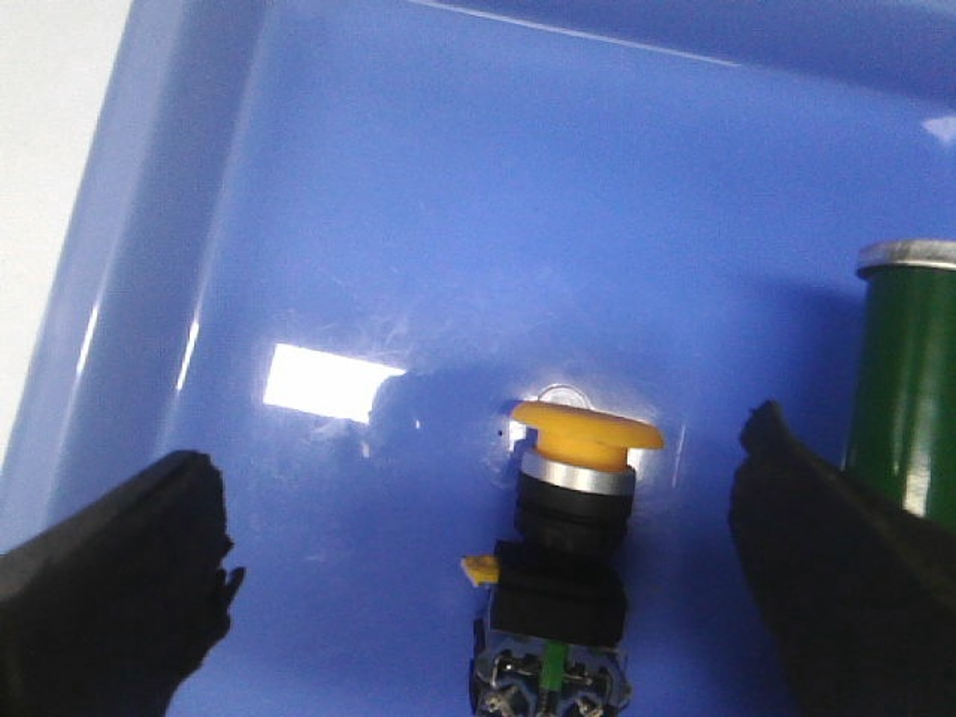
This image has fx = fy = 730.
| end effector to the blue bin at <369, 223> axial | 103 millimetres |
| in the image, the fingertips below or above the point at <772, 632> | above |
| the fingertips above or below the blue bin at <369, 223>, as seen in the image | below |
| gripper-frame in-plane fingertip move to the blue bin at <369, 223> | 28 millimetres to the left and 28 millimetres up |
